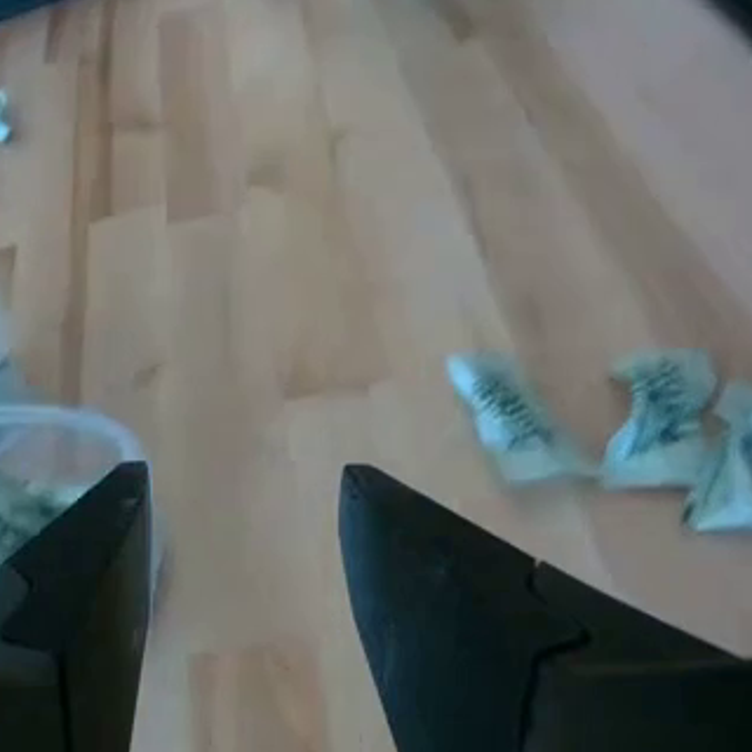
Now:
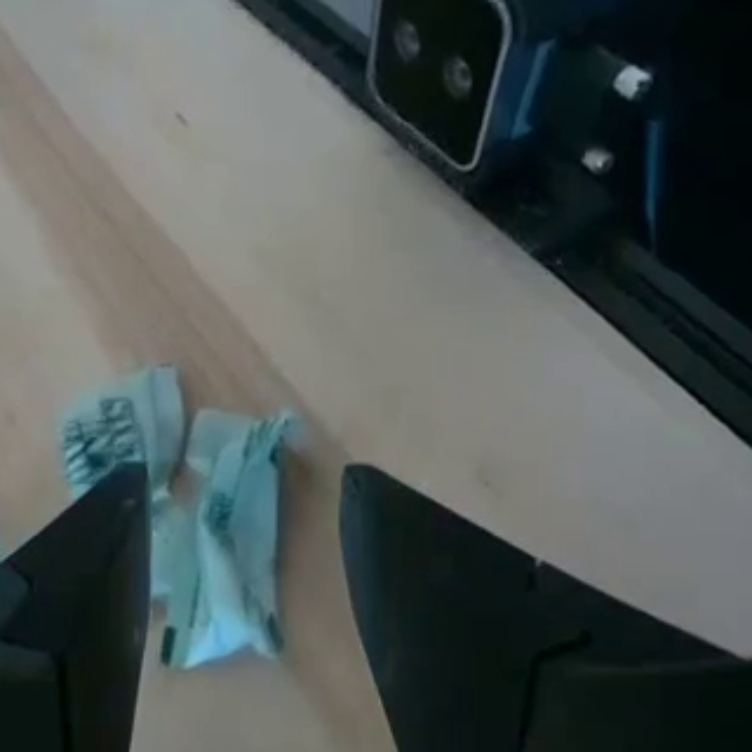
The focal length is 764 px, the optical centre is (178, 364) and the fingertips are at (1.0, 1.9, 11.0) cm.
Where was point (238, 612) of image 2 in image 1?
out of view
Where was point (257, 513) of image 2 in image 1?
out of view
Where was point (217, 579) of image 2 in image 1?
[743, 480]
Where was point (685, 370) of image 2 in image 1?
out of view
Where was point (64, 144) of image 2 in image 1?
[618, 173]
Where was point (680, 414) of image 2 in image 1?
out of view
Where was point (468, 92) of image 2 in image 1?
out of view
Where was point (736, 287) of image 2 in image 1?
out of view
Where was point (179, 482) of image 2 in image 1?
[704, 422]
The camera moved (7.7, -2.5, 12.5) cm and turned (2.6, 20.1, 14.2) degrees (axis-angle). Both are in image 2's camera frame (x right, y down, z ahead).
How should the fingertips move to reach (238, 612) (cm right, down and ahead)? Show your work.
Match in image 1: out of view, so can't triangulate
Estimated depth: about 13.3 cm
Right of the camera = (x - centre x) * depth / focal length = (238 - 178) * 13.3 / 764 = 1.0 cm
Down from the camera = (y - centre y) * depth / focal length = (612 - 364) * 13.3 / 764 = 4.3 cm
From the fingertips = (right, down, depth) - fingertips = (1.0, 4.3, 13.3) - (1.0, 1.9, 11.0) = (0.0, 2.4, 2.3) cm
Between the fingers? no
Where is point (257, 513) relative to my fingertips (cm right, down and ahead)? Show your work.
Match in image 1: out of view, so can't triangulate
Estimated depth: about 14.6 cm
Right of the camera = (x - centre x) * depth / focal length = (257 - 178) * 14.6 / 764 = 1.5 cm
Down from the camera = (y - centre y) * depth / focal length = (513 - 364) * 14.6 / 764 = 2.8 cm
From the fingertips = (right, down, depth) - fingertips = (1.5, 2.8, 14.6) - (1.0, 1.9, 11.0) = (0.5, 0.9, 3.6) cm
Between the fingers? no
